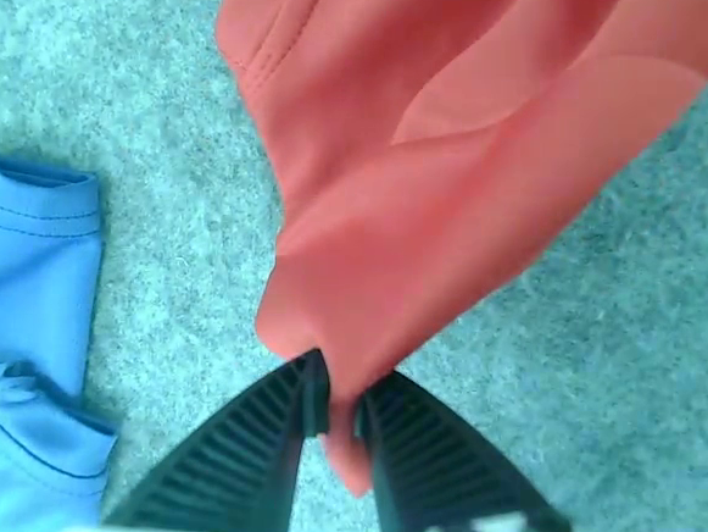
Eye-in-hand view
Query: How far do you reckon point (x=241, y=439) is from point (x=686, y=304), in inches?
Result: approx. 6.2 inches
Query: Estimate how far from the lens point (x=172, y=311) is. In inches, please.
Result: approx. 8.1 inches
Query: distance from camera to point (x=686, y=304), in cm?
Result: approx. 18.4 centimeters
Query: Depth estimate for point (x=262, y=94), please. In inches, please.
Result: approx. 6.5 inches
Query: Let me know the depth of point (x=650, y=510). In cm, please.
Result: approx. 20.1 centimeters
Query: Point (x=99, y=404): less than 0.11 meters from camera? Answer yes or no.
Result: no
